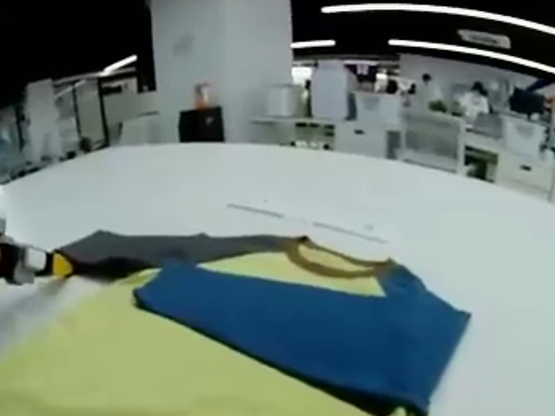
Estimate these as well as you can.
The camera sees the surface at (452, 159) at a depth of 202.3 centimeters.
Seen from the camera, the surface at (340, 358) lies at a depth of 23.2 centimeters.
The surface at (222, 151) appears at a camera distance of 120.2 centimeters.
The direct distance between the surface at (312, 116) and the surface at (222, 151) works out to 160.3 centimeters.
